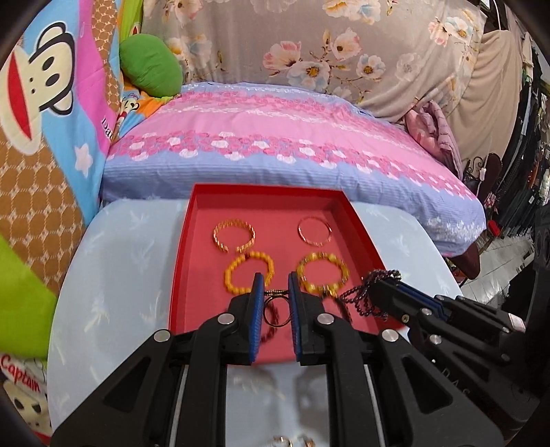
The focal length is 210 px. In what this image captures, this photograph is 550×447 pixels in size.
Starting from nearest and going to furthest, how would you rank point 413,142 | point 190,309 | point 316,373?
1. point 316,373
2. point 190,309
3. point 413,142

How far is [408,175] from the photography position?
1.703ft

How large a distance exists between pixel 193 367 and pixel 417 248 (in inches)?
16.45

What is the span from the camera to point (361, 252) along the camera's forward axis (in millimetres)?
283

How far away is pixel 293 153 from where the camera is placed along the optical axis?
0.44m

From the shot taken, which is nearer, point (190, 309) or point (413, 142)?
point (190, 309)

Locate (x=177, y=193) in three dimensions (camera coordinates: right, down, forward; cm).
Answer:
(-18.5, -5.7, 36.6)

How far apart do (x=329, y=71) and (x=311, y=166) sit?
840 millimetres

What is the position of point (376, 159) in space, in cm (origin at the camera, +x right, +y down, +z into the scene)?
(28.9, -18.3, 53.3)

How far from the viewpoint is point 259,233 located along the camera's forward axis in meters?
0.31

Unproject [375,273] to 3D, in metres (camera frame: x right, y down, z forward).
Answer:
(0.075, 0.038, 0.143)

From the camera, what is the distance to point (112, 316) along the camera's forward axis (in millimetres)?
178

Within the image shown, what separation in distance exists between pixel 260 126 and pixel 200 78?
65.8 centimetres

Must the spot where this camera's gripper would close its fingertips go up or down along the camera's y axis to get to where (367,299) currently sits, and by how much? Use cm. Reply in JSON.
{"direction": "down", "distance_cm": 2.3}

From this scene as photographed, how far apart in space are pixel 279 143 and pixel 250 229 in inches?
10.30

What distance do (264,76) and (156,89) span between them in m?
0.56

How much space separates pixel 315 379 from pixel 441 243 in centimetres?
59.7

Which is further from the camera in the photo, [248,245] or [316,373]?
[248,245]

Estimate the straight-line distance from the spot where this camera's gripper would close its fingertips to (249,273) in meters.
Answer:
0.14

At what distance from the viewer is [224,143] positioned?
0.42 meters

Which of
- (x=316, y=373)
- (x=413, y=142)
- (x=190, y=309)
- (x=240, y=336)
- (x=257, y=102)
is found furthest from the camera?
(x=413, y=142)

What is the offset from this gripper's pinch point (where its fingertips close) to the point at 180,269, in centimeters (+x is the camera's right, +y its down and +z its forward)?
(-10.2, 1.5, 7.9)

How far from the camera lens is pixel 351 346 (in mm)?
62

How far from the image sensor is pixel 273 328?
212mm

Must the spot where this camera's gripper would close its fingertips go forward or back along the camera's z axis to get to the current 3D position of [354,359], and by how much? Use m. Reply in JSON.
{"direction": "back", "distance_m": 0.075}

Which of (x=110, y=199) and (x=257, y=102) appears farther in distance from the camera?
(x=257, y=102)

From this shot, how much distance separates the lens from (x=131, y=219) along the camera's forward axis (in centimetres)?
28.6
